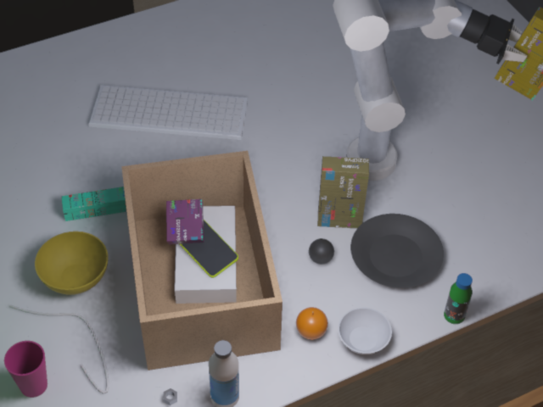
nearer item, the cup located at (25,363) vs the point at (473,105): cup located at (25,363)
nearer item, the nut located at (170,393) vs the point at (476,393): nut located at (170,393)
nearer item, the box located at (94,203) vs the point at (375,400): box located at (94,203)
the point at (38,117) or the point at (179,209) farther away: point at (38,117)
camera-to-ball located at (321,251) distance (feet): 6.7
estimated 3D distance, the box located at (94,203) to the nut located at (170,393) (feet): 1.5
camera-to-point at (504,77) distance (feet): 7.0
distance the point at (403,270) to the point at (476,393) (feet): 2.6
